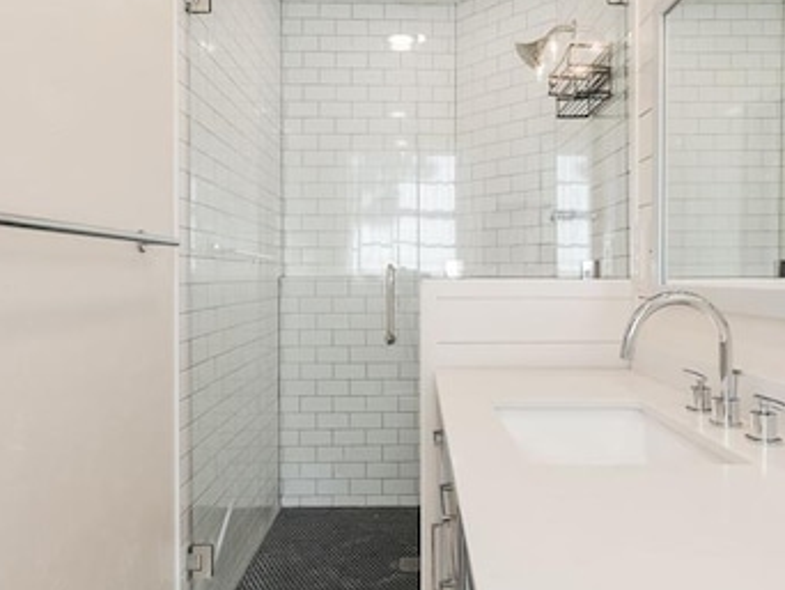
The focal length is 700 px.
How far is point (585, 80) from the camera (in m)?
2.287
